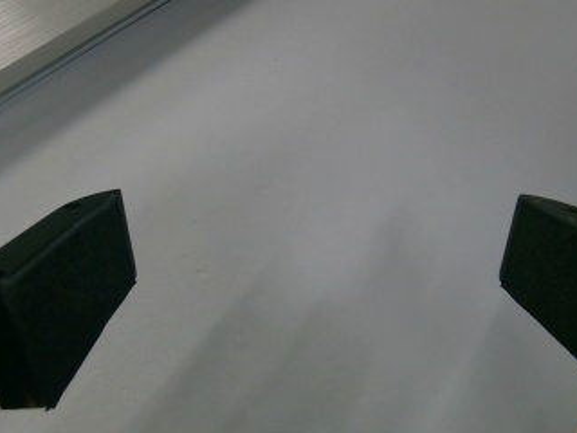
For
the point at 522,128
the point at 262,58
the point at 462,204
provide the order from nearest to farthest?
the point at 462,204 → the point at 522,128 → the point at 262,58

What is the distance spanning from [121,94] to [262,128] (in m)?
0.076

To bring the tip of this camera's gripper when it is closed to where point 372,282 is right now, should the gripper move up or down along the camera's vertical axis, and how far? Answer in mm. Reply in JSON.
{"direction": "down", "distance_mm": 22}

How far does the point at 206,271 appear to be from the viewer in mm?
145

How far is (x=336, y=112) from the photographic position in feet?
0.608

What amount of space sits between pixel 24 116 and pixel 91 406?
0.144m

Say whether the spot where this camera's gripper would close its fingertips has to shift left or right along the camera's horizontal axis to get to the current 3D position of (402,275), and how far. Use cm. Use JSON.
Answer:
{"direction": "right", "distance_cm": 3.1}

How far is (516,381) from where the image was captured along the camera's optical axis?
0.397 ft

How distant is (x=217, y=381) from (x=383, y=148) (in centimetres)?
11.5

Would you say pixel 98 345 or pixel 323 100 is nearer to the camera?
pixel 98 345

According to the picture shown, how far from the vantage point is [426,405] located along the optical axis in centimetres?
11.8

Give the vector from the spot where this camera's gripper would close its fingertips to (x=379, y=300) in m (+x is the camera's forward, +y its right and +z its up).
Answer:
(0.025, 0.021, -0.027)

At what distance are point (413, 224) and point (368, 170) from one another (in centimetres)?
3.1

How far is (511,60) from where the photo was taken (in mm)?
202

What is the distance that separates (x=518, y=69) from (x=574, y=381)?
0.498 feet

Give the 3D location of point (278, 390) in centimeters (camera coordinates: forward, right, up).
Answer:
(12.2, -0.3, -5.4)

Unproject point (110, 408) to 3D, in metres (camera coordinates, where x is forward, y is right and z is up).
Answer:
(0.121, -0.055, -0.060)

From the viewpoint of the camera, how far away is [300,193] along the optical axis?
0.529ft

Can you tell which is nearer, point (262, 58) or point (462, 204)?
point (462, 204)

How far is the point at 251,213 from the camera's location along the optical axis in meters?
0.157

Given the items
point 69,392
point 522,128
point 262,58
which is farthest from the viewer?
point 262,58

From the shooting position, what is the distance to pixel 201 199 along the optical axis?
0.530 feet

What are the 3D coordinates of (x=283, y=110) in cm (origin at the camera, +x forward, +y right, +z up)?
(18.7, -0.2, 5.0)

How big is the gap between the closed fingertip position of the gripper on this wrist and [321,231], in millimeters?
41

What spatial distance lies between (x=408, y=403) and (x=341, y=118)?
12.2cm

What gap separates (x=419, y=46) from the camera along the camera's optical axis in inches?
8.29

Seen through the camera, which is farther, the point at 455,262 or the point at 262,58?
the point at 262,58
